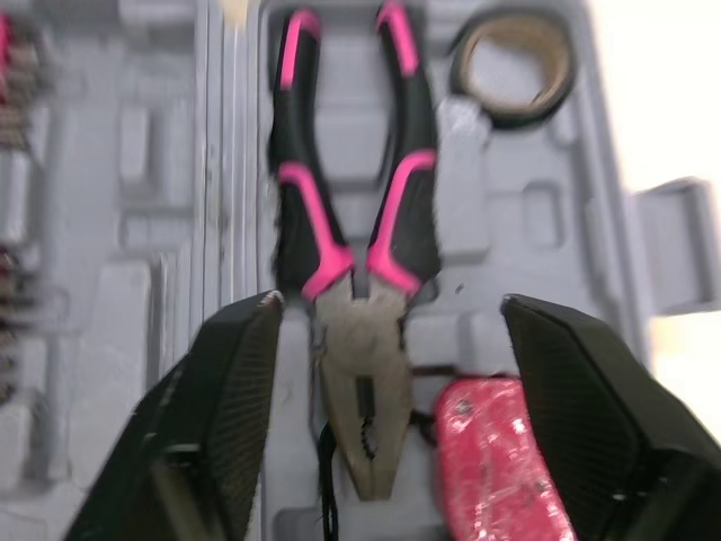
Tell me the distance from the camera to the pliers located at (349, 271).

0.135 meters.

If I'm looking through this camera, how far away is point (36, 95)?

0.147 meters.

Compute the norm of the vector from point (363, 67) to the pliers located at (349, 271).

0.079 meters.

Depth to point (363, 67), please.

0.160 meters.

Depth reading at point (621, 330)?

0.136 meters.

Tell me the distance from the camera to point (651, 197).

0.136 meters.

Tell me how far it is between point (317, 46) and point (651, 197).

0.121 meters.

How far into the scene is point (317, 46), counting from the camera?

0.152 meters.

